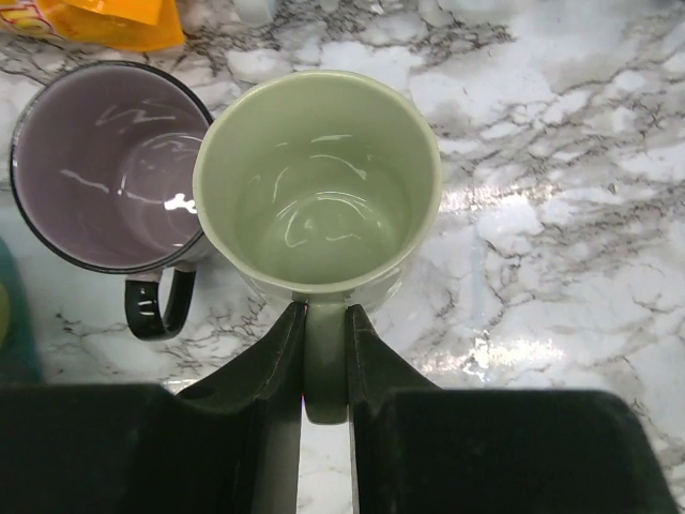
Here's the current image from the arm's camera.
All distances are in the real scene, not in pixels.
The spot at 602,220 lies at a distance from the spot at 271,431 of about 0.279 metres.
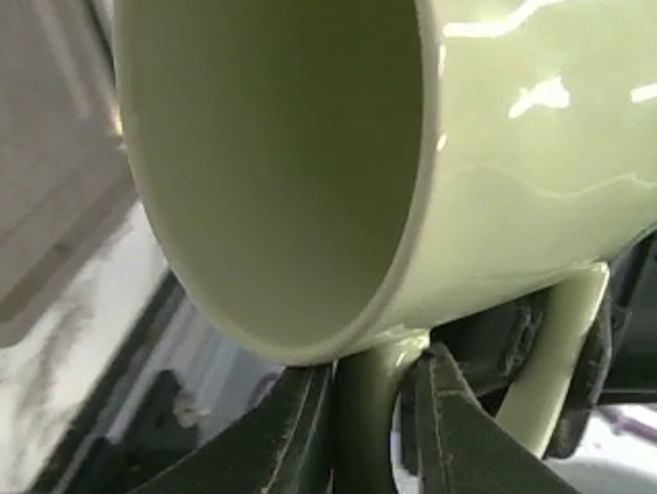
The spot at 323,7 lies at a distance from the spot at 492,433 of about 0.092 metres.
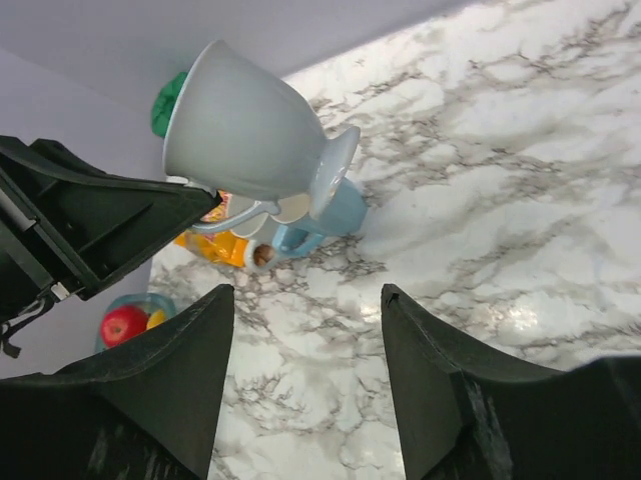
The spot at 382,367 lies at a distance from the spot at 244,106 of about 0.341 metres.
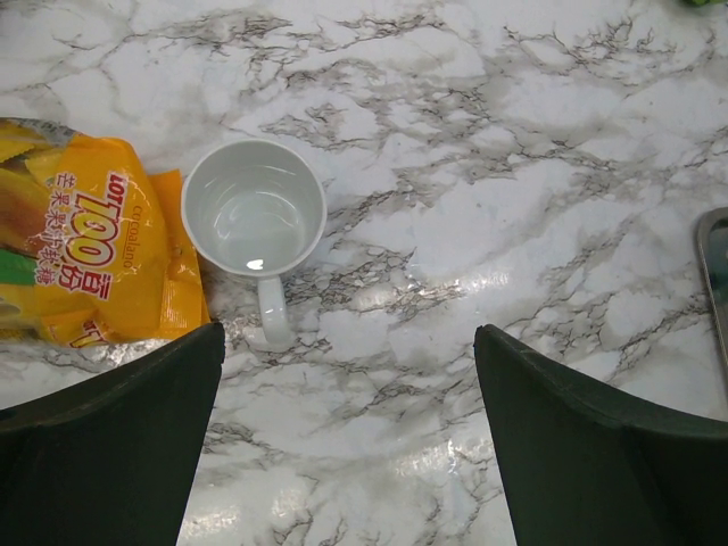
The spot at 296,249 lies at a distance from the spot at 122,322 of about 0.136 metres.
